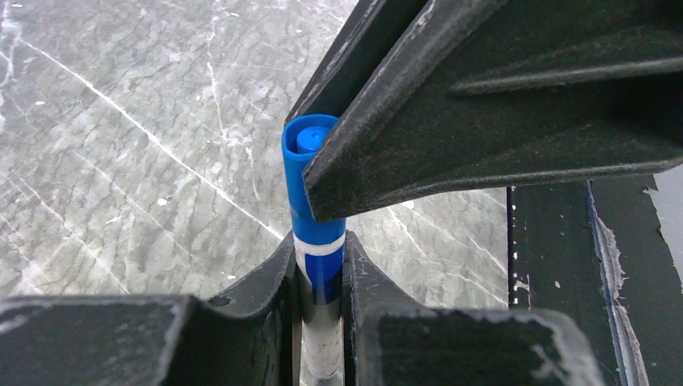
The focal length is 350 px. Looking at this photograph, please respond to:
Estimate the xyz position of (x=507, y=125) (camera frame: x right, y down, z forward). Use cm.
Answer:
(3.4, -1.4, 7.0)

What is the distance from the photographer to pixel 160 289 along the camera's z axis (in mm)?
186

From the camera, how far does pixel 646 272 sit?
232mm

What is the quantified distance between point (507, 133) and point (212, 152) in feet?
0.701

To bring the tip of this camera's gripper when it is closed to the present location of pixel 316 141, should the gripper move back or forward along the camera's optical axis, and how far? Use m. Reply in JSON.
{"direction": "back", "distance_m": 0.075}

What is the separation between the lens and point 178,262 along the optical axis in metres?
0.197

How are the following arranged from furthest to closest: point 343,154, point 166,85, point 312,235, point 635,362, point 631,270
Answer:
point 166,85 > point 631,270 > point 635,362 > point 312,235 > point 343,154

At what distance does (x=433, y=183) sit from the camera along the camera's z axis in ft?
0.244

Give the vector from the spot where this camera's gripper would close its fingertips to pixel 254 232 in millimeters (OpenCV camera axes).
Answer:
(-47, 5, 65)

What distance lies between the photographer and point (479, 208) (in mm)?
249

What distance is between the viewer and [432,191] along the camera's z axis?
0.248 feet

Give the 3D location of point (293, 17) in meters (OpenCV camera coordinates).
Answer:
(-0.049, -0.185, 0.359)

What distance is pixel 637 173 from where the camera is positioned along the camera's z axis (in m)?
0.072

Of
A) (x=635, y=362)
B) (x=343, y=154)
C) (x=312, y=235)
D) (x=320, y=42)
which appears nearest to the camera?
(x=343, y=154)

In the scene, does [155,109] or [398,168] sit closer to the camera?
[398,168]

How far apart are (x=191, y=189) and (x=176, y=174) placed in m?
0.017

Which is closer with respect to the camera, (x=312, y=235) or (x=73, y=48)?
(x=312, y=235)

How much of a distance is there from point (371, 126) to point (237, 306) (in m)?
0.044

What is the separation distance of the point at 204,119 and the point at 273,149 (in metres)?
0.059

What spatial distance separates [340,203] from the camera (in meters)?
0.071

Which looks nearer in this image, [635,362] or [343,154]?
[343,154]

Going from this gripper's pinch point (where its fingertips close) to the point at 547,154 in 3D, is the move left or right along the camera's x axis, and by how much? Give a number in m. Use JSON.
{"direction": "right", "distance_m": 0.051}

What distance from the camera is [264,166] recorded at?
24.4 centimetres

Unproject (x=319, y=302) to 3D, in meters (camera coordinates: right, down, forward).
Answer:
(-0.007, 0.034, 0.110)

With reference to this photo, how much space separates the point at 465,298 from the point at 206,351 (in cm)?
19.5

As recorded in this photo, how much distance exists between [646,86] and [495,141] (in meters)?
0.031

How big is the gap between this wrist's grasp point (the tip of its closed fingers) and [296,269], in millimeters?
48
